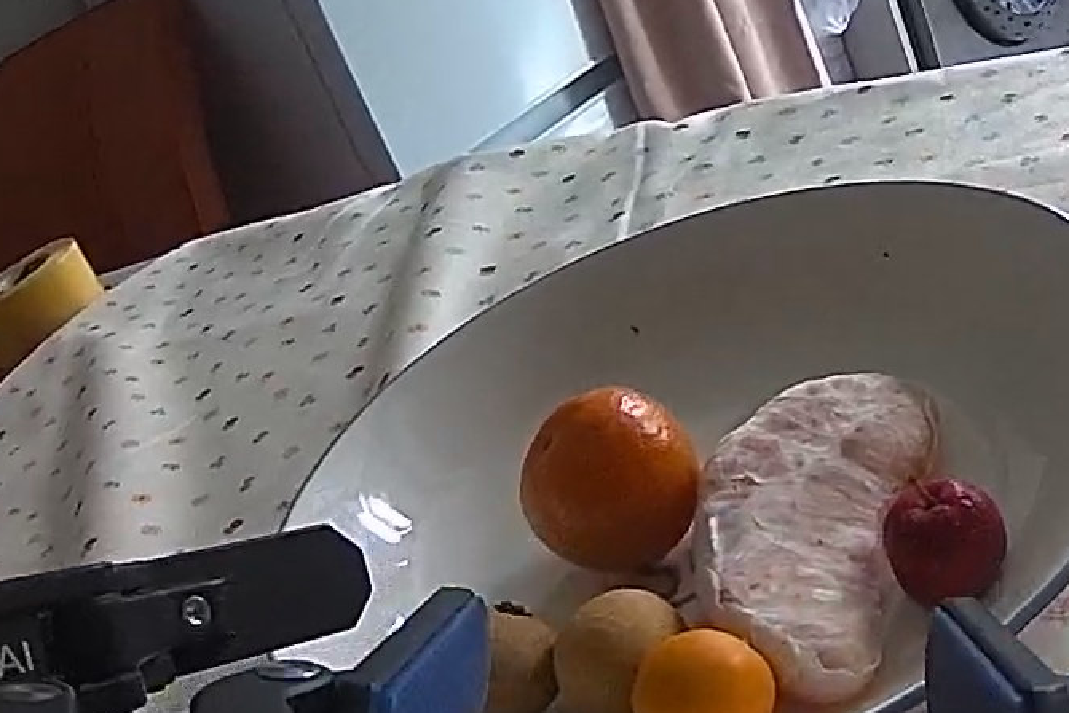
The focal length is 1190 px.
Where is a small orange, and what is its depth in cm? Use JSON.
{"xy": [608, 485], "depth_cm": 24.6}
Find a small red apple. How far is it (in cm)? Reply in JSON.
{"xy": [946, 528], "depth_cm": 21.5}
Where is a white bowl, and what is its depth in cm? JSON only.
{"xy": [982, 297], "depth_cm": 27.8}
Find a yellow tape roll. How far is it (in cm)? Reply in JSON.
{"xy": [32, 297], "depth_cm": 58.0}
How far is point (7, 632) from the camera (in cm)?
12.2
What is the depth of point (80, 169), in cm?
115.2
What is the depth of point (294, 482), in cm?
36.7
